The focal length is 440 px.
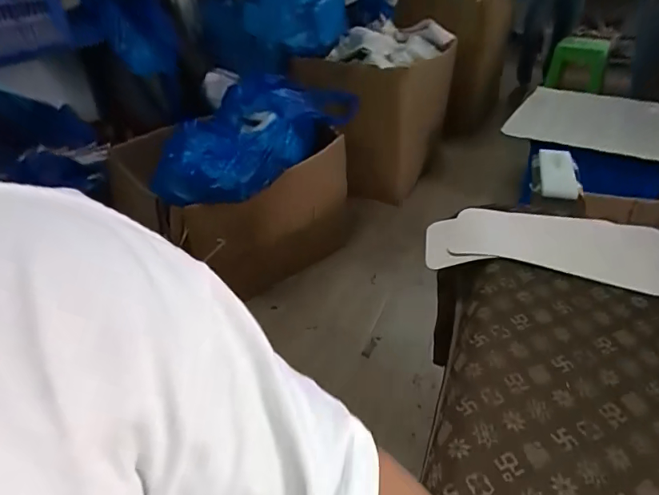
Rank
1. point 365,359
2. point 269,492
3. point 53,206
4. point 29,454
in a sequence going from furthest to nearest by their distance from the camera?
point 365,359 > point 269,492 > point 53,206 > point 29,454

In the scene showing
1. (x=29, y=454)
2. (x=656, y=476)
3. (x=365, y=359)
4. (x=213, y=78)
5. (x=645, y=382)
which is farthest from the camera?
(x=213, y=78)

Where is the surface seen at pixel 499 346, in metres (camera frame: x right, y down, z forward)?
(0.196, 0.114, 0.495)

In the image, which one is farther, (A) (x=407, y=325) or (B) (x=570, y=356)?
(A) (x=407, y=325)

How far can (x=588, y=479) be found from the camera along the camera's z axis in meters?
0.37

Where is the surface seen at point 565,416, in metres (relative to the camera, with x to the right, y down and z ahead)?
(0.234, 0.167, 0.422)

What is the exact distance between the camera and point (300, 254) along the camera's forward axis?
1.96m

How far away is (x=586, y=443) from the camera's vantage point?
0.40 metres

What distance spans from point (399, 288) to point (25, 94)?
1.52 metres

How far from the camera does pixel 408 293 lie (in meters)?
1.96

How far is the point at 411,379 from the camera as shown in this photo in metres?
1.38

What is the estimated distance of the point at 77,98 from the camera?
174.3 cm

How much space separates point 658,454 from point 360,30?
178.2 centimetres

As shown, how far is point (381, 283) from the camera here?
1.98 meters

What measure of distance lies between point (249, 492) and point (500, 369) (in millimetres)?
341

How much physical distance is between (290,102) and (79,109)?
2.889 ft

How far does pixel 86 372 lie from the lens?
15.7cm

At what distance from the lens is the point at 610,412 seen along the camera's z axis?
422 mm

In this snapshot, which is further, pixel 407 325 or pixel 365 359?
pixel 407 325

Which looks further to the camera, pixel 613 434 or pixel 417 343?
pixel 417 343

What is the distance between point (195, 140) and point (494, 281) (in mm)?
889

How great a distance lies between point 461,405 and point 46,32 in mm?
1221

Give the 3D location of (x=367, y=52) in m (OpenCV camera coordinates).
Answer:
(0.150, -0.749, 1.704)
